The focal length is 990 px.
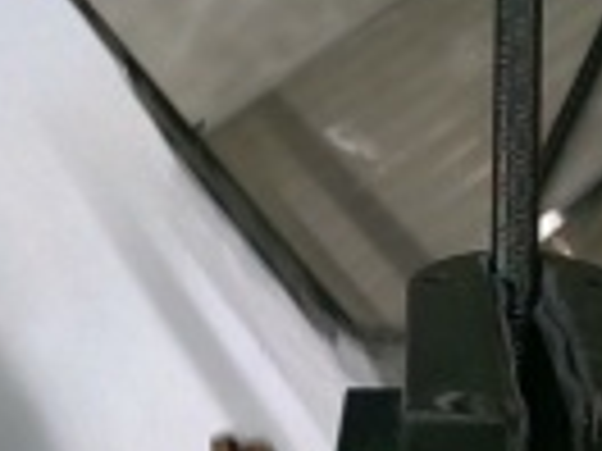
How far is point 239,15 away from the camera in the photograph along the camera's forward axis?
30.2 centimetres

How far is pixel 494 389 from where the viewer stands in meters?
0.077

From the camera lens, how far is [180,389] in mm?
267

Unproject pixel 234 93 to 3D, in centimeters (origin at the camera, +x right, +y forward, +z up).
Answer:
(-2.0, 31.6, 4.1)

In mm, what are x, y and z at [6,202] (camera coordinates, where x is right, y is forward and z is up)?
(-93, 331, 7)

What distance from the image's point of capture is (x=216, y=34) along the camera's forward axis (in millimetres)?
301

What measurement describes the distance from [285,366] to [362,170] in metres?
0.065

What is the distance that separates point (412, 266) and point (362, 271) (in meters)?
0.014

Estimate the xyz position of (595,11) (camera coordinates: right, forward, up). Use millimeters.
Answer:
(90, 296, 65)

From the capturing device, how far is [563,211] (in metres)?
0.169

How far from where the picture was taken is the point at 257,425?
253 millimetres

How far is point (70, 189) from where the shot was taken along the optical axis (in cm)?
32.6

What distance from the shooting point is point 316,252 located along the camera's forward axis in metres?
0.278

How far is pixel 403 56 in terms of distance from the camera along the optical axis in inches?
12.24
